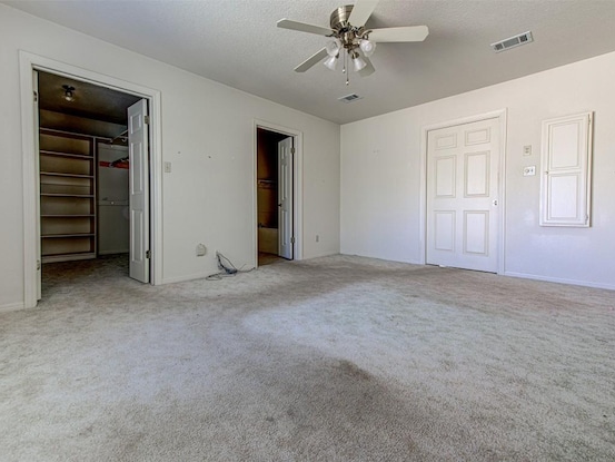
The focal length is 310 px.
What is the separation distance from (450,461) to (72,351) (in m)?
2.02

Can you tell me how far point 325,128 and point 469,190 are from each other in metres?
2.68

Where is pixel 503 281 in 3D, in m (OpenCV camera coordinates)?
(2.37, 0.61, 3.85)

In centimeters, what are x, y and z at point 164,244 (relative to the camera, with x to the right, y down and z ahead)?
(-167, 15, 354)

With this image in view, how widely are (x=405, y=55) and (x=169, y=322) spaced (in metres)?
3.43

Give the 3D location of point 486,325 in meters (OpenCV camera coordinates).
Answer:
(1.30, 0.69, 2.30)

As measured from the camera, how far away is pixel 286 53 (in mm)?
3249

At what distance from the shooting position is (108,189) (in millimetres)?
5835

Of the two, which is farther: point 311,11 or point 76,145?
point 76,145

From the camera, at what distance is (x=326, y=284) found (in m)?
3.58

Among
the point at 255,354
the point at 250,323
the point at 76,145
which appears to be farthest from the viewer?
the point at 76,145

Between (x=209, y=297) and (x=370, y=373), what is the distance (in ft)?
6.20

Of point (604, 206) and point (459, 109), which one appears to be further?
point (459, 109)

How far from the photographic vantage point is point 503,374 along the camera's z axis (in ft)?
5.28

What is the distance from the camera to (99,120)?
211 inches

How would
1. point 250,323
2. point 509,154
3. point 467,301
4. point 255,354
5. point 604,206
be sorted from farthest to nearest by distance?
point 509,154 → point 604,206 → point 467,301 → point 250,323 → point 255,354

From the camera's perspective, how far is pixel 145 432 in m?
1.14

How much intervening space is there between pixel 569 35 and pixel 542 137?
3.78ft

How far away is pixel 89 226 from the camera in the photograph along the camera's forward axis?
18.2ft

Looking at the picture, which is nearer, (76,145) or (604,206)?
(604,206)

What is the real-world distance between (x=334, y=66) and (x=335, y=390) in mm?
2569

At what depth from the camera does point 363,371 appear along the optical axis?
5.34ft

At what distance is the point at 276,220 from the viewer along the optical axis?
6.70 meters
